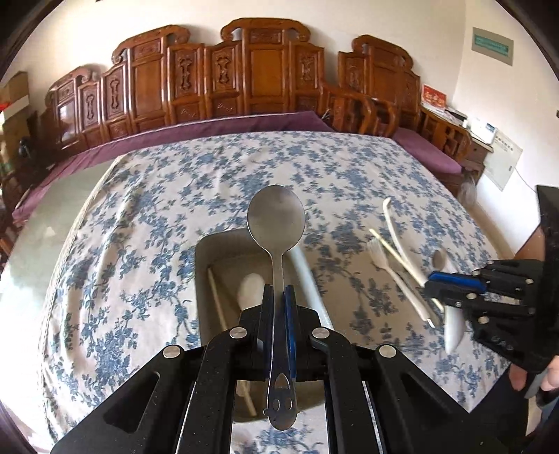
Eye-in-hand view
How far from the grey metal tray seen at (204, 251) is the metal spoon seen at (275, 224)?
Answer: 5.1 inches
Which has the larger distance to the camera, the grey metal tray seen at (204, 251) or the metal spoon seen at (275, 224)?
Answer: the grey metal tray
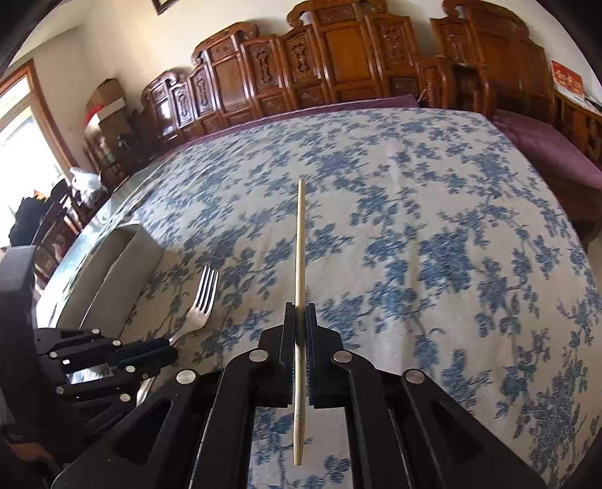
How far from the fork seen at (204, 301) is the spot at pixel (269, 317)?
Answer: 2.7 inches
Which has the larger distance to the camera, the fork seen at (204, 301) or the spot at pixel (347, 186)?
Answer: the spot at pixel (347, 186)
